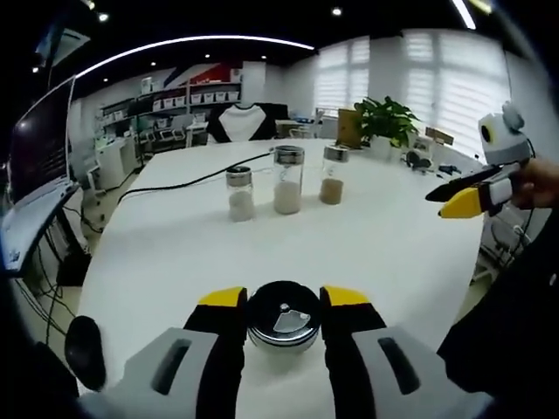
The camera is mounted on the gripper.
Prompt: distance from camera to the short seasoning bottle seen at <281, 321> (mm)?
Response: 89 mm

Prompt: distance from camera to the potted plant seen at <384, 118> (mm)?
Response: 784 mm

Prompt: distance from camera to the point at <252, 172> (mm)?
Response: 560 mm

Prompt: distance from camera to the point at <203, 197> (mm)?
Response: 400 mm

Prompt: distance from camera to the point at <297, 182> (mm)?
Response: 334 mm

